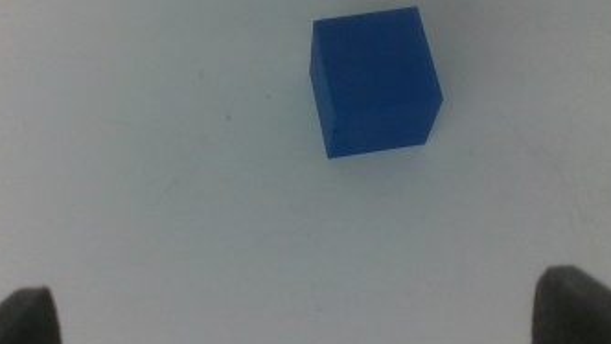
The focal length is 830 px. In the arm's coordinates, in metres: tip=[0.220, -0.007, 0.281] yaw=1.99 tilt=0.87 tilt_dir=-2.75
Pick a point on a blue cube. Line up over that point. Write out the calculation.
Blue cube: at (376, 83)
Where the gripper would land: below the picture
Offset right in the picture ≈ 0.041 m
Offset up in the picture ≈ 0.154 m
Picture right, in the arm's axes = (cos(yaw), sin(yaw)) = (cos(1.99), sin(1.99)) = (-0.407, 0.913)
Picture up, in the arm's axes = (-sin(yaw), cos(yaw)) = (-0.913, -0.407)
Move = offset right × picture right + offset up × picture up = 0.041 × (-0.407, 0.913) + 0.154 × (-0.913, -0.407) = (-0.157, -0.025) m
Goal = tip + move = (0.220, -0.007) + (-0.157, -0.025) = (0.063, -0.032) m
Length of the move = √((-0.157)² + (-0.025)²) = 0.159 m
Lined up already (within 0.02 m)? 0.159 ≥ 0.02, so no
